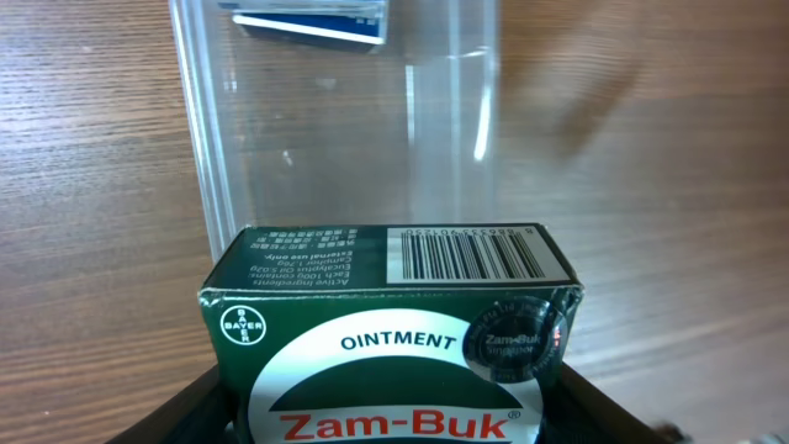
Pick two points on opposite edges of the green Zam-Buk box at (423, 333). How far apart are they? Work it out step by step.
Real size ≈ 6.1 cm
Opposite edges: (211, 333), (567, 333)
Size in the image = 567 − 211 = 356 px
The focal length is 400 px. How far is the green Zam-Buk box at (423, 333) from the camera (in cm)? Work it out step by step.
Distance = focal length × real size / size in the image = 400 × 6.1 / 356 = 6.9 cm
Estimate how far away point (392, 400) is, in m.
0.07
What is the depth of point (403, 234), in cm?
8.2
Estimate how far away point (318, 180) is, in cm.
27.0
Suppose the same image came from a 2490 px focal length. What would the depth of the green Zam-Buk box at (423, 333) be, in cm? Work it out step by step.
Distance = focal length × real size / size in the image = 2490 × 6.1 / 356 = 42.7 cm
